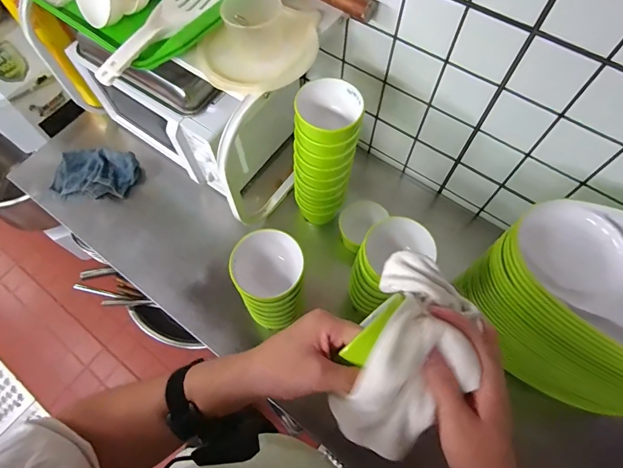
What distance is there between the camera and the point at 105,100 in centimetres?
99.6

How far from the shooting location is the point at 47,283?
170.6 centimetres

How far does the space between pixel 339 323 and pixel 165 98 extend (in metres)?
0.580

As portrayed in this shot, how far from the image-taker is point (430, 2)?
24.86 inches

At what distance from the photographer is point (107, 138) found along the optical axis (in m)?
1.063

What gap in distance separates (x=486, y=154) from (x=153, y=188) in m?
0.784

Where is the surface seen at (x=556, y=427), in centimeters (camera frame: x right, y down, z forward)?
(58.5, 46.3, 93.8)

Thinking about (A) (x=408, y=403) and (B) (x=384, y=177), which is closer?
(A) (x=408, y=403)

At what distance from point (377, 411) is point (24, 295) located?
1985mm

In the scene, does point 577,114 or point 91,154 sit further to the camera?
point 91,154

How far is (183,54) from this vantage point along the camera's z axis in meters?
0.638

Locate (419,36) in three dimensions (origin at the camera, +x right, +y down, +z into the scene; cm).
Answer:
(18.8, -34.2, 68.4)

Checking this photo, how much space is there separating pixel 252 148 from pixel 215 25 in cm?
32.2

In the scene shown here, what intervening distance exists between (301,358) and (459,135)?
0.634m

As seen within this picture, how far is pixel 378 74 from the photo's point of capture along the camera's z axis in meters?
0.800

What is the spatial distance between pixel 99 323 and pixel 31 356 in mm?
343

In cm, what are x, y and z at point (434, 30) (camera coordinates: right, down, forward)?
(20.6, -33.9, 65.9)

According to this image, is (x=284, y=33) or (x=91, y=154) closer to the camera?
(x=284, y=33)

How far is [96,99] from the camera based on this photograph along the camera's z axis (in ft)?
3.321

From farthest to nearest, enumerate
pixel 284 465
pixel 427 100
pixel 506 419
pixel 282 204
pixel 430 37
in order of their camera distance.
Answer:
pixel 282 204
pixel 427 100
pixel 430 37
pixel 284 465
pixel 506 419

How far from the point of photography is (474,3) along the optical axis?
0.587 meters

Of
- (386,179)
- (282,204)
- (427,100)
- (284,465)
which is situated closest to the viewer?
(284,465)

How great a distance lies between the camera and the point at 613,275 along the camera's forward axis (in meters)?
0.546
